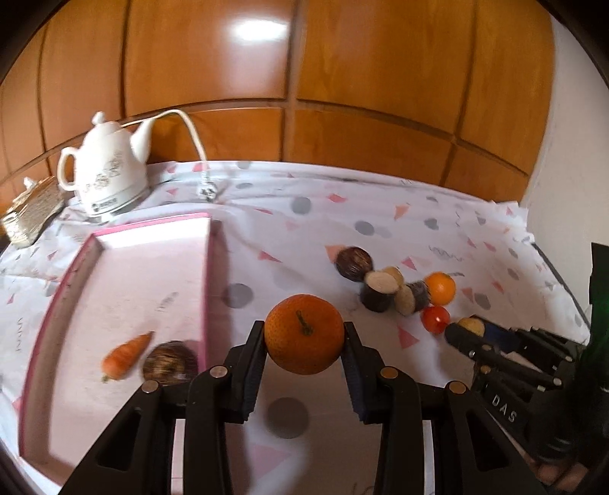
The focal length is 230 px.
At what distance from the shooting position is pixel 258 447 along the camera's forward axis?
0.12 metres

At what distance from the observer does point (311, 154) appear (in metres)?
0.44

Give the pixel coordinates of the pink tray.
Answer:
(208,274)

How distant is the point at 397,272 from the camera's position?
9.39 inches

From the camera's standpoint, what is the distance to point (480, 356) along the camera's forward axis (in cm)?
10.7

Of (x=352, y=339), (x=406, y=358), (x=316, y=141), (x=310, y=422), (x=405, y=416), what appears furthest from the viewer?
(x=316, y=141)

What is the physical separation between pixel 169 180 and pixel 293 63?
34.0 cm

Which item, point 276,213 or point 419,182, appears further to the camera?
point 419,182

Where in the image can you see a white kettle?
[109,171]

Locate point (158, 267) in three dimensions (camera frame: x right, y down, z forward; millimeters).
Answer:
(-159, 2, 224)

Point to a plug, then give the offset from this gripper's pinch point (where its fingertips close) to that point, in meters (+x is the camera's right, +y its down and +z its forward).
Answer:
[208,189], offset (-0.151, -0.158, 0.211)

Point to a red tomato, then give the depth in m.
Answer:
[436, 319], 0.195 m

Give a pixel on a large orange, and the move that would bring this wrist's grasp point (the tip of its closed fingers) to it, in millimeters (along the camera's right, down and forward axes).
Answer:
(305, 334), offset (2, -5, -34)

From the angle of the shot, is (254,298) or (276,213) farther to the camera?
(276,213)

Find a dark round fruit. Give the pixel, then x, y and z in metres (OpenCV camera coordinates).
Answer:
(354, 263), at (0.055, -0.002, 0.243)

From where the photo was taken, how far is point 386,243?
0.32 meters

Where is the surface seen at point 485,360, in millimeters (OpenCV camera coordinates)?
(112, 58, 102)

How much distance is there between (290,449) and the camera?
0.385 feet

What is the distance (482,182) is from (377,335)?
0.57 metres

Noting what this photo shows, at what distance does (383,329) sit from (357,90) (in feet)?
1.39

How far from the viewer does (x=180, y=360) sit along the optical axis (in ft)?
0.42

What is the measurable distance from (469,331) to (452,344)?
1.8 cm

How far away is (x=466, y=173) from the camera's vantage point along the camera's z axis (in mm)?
451
